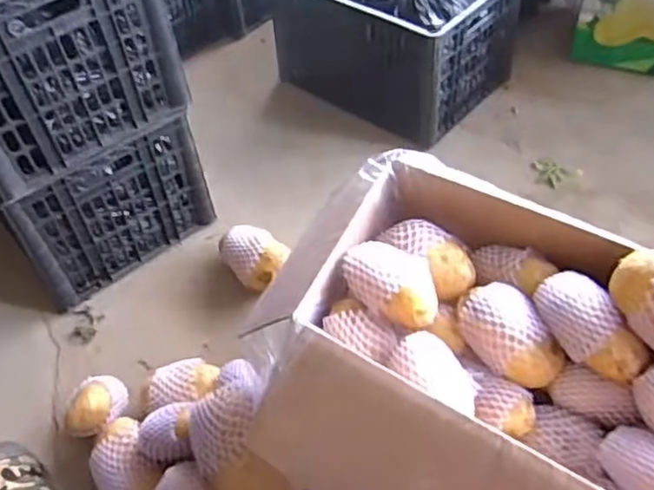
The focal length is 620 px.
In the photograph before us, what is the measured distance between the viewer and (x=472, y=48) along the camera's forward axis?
48.29 inches

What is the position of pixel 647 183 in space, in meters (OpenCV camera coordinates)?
(0.605, -0.120, 1.183)

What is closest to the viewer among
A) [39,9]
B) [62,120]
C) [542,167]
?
[39,9]

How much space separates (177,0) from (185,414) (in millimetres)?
1045

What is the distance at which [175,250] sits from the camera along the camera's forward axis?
1.169m

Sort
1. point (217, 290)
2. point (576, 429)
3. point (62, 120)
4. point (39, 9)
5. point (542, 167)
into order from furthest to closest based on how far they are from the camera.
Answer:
1. point (542, 167)
2. point (217, 290)
3. point (62, 120)
4. point (39, 9)
5. point (576, 429)

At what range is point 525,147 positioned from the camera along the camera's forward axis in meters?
1.281

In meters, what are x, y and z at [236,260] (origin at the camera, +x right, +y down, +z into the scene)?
(-0.158, 0.025, 1.076)

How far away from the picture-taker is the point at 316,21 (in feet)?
4.130

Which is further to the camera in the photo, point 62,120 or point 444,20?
point 444,20

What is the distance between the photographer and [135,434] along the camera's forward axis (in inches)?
34.72

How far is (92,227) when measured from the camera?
1.027m

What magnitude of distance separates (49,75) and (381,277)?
53.2 cm

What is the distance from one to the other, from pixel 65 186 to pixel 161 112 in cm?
19.0

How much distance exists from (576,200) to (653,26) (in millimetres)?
444

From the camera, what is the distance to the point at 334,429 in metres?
0.654

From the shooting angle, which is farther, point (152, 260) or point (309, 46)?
point (309, 46)

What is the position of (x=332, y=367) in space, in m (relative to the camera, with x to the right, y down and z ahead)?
(0.005, 0.125, 0.653)

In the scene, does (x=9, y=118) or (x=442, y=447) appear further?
(x=9, y=118)

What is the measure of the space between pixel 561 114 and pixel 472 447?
36.55 inches

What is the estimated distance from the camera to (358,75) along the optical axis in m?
1.274

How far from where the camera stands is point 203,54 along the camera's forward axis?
1577mm

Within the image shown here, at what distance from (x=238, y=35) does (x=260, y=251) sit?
769 mm
